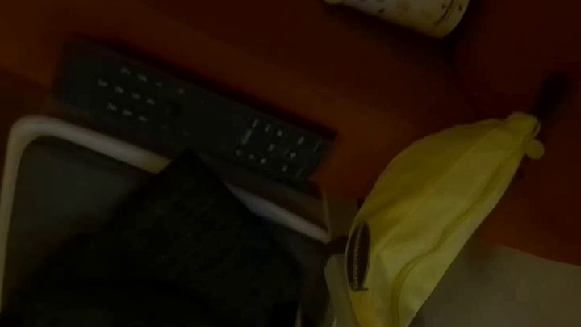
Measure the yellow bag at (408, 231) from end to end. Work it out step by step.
Actual size: about 16.5 cm
Opposite edges: (352, 304), (496, 119)
Apparent size = sqrt((496 - 352)^2 + (304 - 119)^2) = 234 px
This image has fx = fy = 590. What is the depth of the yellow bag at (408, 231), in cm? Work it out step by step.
Distance = focal length * actual size / apparent size = 590 * 16.5 / 234 = 41.6 cm
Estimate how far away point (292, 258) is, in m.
0.729
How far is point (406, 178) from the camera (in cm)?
41.3
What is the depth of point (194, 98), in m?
0.361
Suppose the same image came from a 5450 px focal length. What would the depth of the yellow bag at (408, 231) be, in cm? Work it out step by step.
Distance = focal length * actual size / apparent size = 5450 * 16.5 / 234 = 384.3 cm
